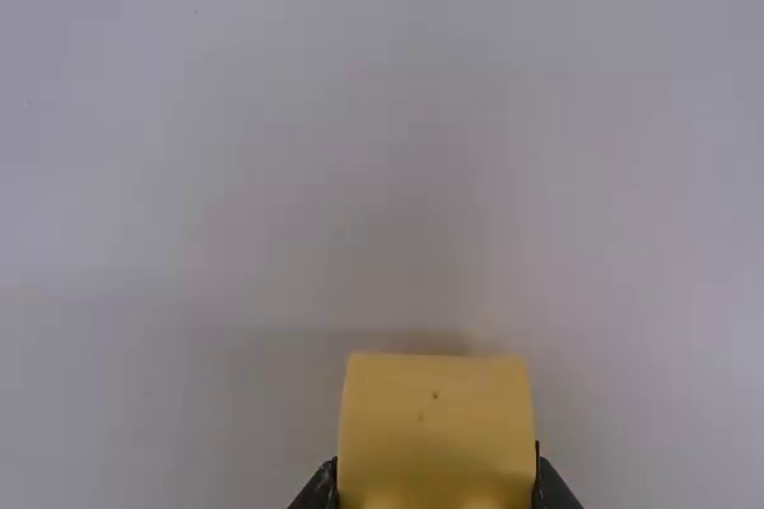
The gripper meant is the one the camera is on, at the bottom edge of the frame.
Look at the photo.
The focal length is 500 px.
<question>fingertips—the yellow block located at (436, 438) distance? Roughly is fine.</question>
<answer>about 2 centimetres</answer>
